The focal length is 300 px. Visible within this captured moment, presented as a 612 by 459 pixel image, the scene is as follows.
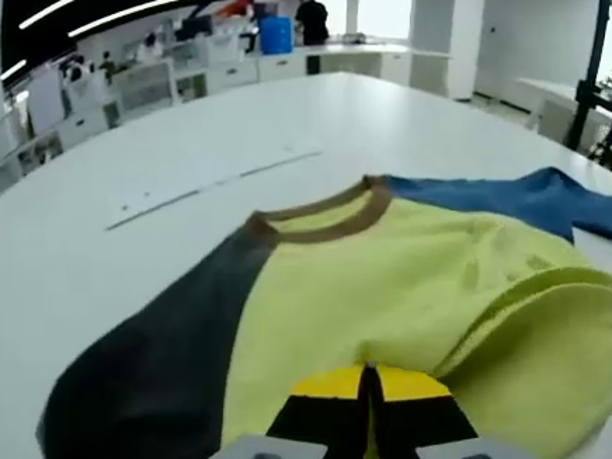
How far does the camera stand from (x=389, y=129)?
44.6 centimetres

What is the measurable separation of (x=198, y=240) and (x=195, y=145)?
26.6 centimetres

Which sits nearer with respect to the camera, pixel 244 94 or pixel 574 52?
pixel 244 94

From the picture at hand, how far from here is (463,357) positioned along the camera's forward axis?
0.111m

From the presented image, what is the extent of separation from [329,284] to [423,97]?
2.067 feet

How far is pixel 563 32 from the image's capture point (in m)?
2.213

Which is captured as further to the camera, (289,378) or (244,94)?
(244,94)

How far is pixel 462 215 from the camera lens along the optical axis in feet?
0.771

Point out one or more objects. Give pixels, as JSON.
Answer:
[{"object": "big white worktop", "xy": [35, 275]}]

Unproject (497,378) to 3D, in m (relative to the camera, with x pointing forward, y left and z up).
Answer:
(0.105, -0.086, -0.071)

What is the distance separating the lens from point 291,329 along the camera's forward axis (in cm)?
17.1

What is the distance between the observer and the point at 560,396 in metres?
0.085

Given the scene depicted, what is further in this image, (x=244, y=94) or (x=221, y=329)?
(x=244, y=94)

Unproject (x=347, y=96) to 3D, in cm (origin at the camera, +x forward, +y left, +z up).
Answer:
(65.4, -8.6, 31.6)

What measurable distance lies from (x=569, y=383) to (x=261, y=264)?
0.686 ft

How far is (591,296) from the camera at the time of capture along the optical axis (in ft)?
0.320

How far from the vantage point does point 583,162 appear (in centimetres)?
35.5

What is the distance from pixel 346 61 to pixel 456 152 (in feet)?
9.543
